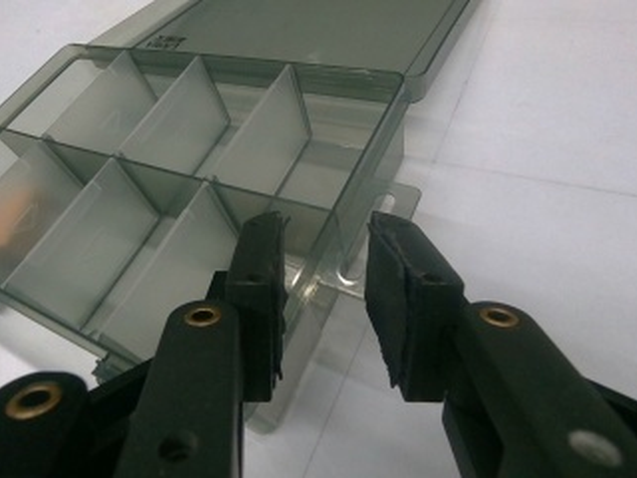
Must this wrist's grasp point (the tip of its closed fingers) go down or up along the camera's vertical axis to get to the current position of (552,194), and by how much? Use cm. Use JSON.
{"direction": "up", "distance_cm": 2.3}

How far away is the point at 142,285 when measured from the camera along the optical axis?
0.125 meters

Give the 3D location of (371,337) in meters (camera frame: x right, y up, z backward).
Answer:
(0.018, -0.034, -0.150)

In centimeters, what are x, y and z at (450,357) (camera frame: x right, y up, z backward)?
(2.1, -1.9, -7.1)

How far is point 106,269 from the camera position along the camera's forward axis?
17.7 centimetres

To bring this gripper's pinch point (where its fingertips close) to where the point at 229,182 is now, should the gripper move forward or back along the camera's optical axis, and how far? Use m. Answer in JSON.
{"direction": "forward", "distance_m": 0.046}

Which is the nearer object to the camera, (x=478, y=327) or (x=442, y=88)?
(x=478, y=327)

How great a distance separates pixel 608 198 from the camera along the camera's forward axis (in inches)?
6.37

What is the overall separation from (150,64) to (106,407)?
19.8 centimetres

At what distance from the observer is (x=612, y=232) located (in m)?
0.155

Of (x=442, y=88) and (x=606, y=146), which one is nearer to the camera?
(x=606, y=146)

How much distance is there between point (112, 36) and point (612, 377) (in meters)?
0.360

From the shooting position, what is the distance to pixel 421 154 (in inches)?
7.50

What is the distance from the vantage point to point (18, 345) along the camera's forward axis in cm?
17.6

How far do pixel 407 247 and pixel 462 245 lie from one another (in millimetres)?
92

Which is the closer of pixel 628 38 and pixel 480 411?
pixel 480 411

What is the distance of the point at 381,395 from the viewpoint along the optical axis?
139 mm

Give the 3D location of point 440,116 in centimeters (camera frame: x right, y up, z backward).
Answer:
(5.5, 5.6, -20.1)

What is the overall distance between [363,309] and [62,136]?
0.519 feet

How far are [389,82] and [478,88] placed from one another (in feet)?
0.220

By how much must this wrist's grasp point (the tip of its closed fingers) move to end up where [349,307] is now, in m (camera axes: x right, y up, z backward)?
(0.009, -0.018, -0.044)

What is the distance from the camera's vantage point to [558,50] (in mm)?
209

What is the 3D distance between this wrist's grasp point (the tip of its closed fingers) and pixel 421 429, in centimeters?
6.1

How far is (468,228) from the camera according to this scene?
0.166 metres

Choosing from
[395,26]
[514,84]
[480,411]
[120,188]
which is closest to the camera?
[480,411]

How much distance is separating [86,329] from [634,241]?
206mm

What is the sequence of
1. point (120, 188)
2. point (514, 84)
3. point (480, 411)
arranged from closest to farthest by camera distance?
point (480, 411), point (120, 188), point (514, 84)
